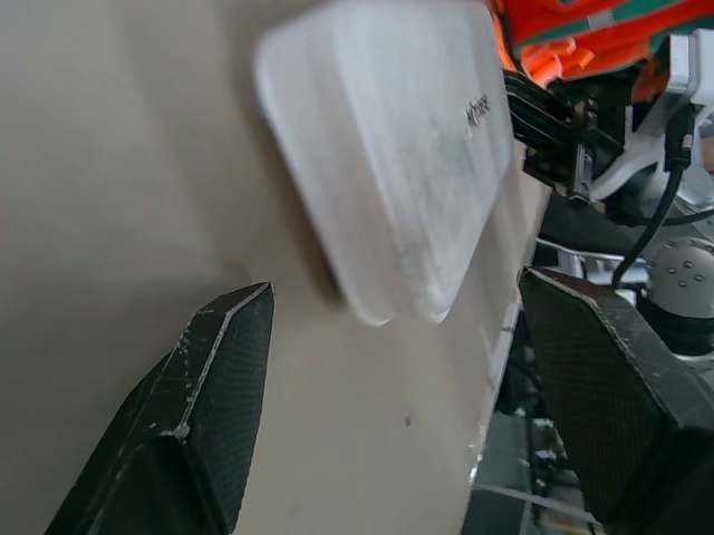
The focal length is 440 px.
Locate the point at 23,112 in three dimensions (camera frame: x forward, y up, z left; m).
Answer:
(0.065, 0.023, 0.050)

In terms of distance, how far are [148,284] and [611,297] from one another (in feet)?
0.268

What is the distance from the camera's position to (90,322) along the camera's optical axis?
71mm

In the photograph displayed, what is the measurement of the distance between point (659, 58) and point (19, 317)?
0.280 m

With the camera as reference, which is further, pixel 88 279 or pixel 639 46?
pixel 639 46

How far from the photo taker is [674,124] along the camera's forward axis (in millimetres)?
210

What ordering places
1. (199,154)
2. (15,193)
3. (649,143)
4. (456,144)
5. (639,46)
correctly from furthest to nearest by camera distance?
(639,46), (649,143), (456,144), (199,154), (15,193)

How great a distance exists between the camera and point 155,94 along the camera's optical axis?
0.275ft

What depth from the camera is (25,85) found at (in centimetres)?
6.5

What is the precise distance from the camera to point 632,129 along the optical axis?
23.6cm

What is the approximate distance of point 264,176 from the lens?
4.12 inches

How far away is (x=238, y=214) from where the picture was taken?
9.9 centimetres

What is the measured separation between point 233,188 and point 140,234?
0.077ft

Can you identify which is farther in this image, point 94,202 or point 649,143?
point 649,143

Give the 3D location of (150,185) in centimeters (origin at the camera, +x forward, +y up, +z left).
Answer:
(8.1, 1.5, 3.8)

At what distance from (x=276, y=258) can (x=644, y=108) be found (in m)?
0.220

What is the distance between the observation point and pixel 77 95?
0.234 ft

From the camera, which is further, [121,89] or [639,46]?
[639,46]

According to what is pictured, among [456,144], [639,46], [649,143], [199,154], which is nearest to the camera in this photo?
[199,154]

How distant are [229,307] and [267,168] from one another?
0.039 metres

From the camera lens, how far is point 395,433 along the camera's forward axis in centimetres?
16.2

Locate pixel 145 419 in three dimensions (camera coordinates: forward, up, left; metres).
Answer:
(0.059, -0.020, 0.028)

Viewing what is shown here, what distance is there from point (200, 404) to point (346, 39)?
0.257 feet
